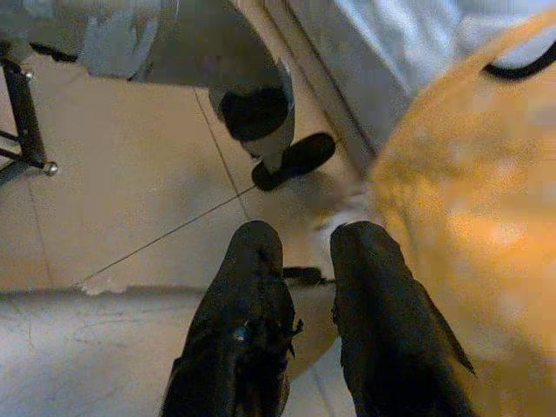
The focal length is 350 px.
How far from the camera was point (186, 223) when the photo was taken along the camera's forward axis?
0.767 metres

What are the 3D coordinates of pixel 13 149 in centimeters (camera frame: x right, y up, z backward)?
(-68.3, 14.9, -90.0)

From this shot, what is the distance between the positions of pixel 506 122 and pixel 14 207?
108.4cm

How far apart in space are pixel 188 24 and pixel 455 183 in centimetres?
21.8

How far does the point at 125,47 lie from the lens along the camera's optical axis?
24.3cm

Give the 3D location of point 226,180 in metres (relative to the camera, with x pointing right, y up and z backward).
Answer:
(-0.110, 0.057, -0.750)

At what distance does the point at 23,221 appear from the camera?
34.88 inches

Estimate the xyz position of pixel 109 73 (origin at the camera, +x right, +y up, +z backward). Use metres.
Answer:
(-0.123, 0.099, -0.256)

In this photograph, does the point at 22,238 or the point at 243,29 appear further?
the point at 22,238

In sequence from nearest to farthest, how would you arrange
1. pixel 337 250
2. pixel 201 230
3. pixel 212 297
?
pixel 212 297 < pixel 337 250 < pixel 201 230

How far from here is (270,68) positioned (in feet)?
1.229

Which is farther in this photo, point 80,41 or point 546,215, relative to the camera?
point 80,41

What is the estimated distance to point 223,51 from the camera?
0.994ft

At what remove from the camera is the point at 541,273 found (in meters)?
0.127

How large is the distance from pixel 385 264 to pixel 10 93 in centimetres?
116.7

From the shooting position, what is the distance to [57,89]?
906 millimetres

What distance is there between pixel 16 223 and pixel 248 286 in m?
1.056

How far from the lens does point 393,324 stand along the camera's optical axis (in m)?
0.062

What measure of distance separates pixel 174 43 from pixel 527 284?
0.871 feet

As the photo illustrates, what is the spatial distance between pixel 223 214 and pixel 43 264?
1.591 ft

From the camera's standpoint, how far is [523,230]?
0.446ft

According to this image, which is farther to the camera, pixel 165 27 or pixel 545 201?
pixel 165 27

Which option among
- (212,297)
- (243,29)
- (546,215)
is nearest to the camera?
(212,297)
